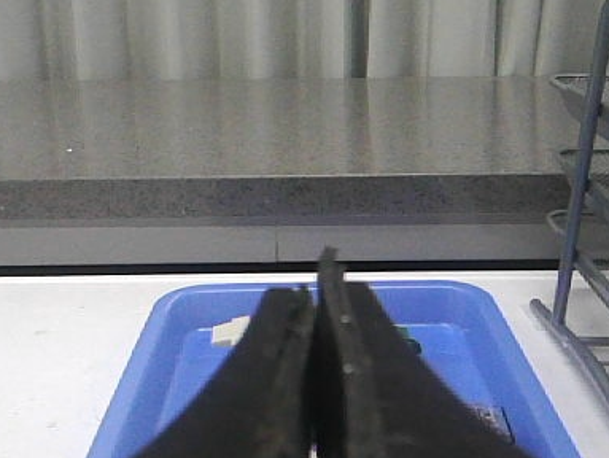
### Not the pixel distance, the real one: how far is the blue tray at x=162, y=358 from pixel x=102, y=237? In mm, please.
224 millimetres

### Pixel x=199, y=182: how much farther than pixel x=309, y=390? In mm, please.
621 millimetres

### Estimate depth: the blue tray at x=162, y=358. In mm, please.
562 millimetres

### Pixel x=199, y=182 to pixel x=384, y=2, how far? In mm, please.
707 millimetres

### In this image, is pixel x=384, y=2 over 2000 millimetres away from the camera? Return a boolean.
False

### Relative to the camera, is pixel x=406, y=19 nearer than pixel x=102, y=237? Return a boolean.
False

